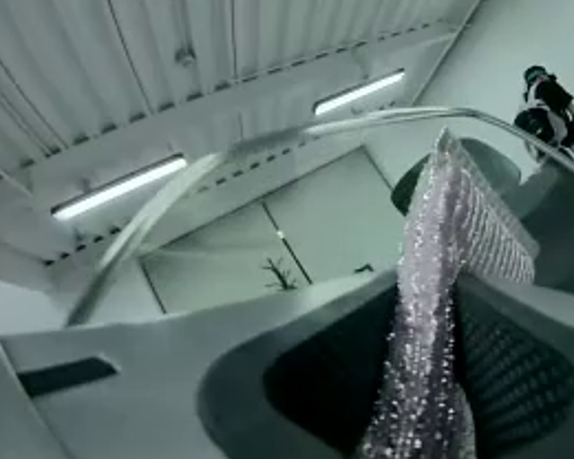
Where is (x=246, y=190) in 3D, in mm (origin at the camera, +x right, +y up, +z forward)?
(-549, 500, 4761)

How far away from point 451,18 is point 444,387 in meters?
4.378

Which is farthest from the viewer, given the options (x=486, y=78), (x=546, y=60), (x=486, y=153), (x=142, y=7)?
(x=486, y=78)

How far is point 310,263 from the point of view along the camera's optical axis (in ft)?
15.608

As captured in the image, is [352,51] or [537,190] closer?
[537,190]

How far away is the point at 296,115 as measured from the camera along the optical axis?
13.222 feet

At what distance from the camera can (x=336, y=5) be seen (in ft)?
7.873

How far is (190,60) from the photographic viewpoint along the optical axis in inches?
92.20

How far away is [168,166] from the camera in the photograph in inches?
119.92

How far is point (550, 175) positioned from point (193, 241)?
15.102 ft

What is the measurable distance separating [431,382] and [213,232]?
482.0 cm

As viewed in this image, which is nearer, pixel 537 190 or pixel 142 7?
pixel 537 190

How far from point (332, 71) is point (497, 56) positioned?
2.020 m

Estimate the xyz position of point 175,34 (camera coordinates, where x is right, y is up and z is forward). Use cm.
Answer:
(-83.6, 121.2, 211.4)

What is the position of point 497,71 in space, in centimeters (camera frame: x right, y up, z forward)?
(238.9, 178.5, 305.9)

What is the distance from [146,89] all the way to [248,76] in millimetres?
877

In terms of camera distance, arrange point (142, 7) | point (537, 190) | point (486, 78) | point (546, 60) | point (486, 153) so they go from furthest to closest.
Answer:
point (486, 78) → point (546, 60) → point (142, 7) → point (486, 153) → point (537, 190)

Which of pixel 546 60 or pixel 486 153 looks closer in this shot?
pixel 486 153

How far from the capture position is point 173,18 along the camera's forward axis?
1.980m

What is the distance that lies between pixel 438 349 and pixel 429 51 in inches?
180.82

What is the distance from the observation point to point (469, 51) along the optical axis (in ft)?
10.837

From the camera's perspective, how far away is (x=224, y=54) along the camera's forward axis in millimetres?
2485

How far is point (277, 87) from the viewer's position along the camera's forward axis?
117.21 inches
